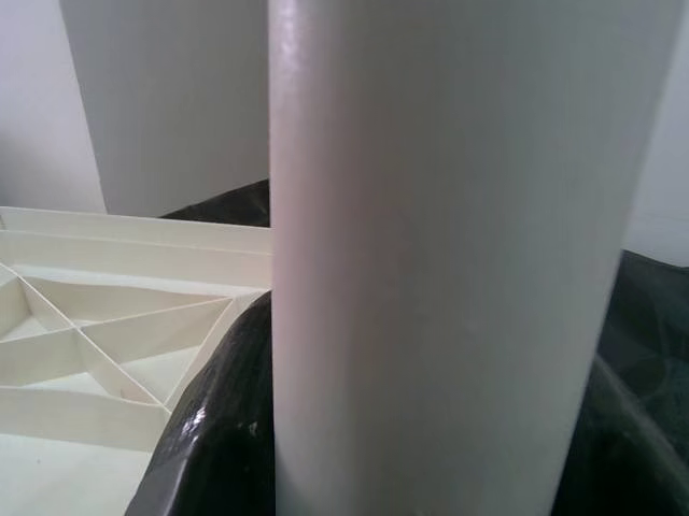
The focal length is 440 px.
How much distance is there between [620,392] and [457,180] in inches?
1.66

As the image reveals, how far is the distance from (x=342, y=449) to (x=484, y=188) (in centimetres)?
3.6

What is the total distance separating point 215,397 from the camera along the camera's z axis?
60 mm

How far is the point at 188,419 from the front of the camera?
0.059 metres

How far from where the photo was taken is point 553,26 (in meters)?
0.044

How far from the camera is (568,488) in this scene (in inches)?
2.37

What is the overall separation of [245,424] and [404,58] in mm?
49

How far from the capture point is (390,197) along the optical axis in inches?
1.92

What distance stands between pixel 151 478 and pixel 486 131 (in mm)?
59

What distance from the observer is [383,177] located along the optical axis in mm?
48

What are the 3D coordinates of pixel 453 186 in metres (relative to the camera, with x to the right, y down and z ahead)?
(0.012, -0.007, 0.047)

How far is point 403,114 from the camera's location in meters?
0.046

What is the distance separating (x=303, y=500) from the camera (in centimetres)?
5.9

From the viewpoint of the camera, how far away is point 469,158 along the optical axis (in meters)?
0.046

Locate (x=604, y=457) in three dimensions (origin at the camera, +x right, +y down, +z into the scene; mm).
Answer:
(35, 27, 58)

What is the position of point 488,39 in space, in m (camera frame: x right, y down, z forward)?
(0.014, -0.022, 0.044)
